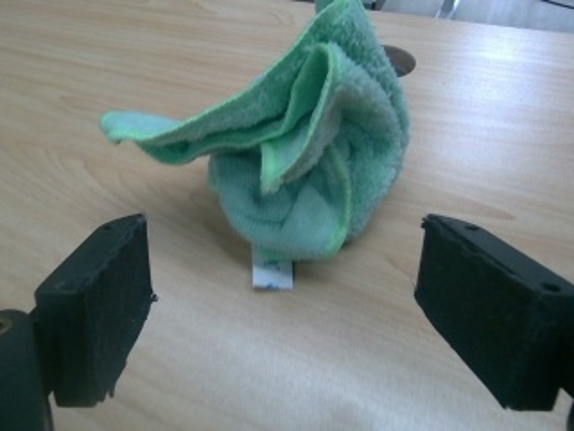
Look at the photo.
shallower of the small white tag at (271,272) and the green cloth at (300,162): The green cloth.
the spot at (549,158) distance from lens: 25.1 cm.
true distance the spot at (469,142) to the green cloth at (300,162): 14.8 cm.
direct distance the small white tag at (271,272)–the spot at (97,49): 28.5 cm.
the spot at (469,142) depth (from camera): 26.0 cm.
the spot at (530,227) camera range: 21.9 cm.
